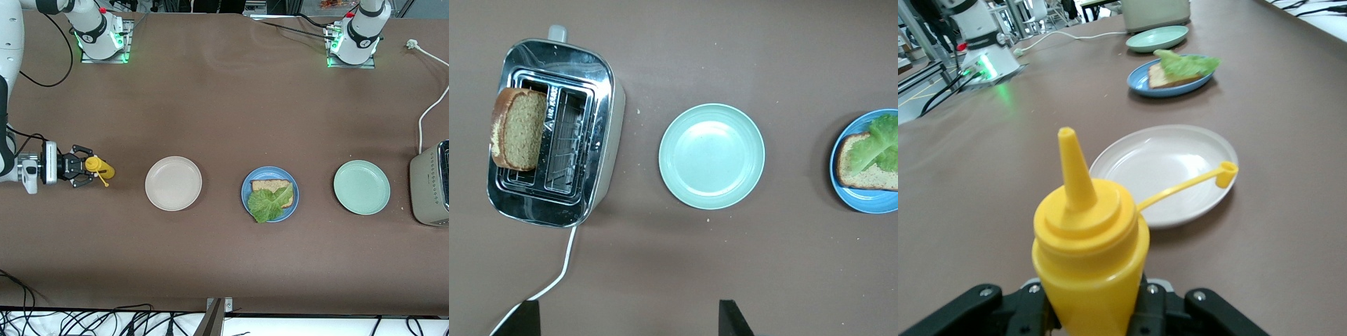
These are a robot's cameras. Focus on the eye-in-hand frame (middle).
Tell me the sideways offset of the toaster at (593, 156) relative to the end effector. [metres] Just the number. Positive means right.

-0.066

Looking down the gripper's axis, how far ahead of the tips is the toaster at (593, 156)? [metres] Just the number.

0.256

